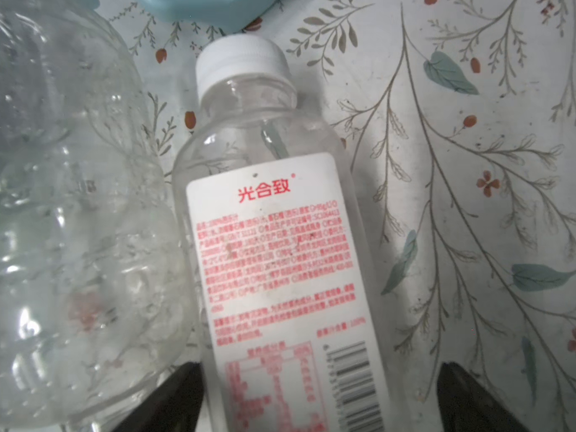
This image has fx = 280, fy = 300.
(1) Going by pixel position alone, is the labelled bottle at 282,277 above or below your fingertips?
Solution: The labelled bottle at 282,277 appears above the fingertips in the photo.
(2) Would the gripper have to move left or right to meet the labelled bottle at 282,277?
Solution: Left, as far as I can tell.
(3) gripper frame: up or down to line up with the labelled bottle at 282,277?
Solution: Move the gripper up.
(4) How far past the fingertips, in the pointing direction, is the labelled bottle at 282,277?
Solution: Roughly 1.1 cm.
